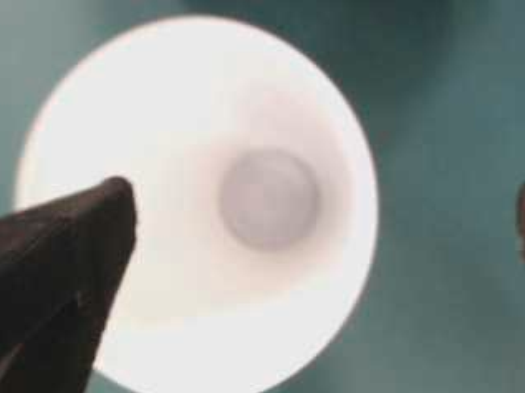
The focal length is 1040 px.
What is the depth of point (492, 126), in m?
0.281
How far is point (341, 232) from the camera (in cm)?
24.1
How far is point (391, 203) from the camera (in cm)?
28.4
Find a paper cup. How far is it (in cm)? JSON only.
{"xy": [197, 206], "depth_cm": 28.1}
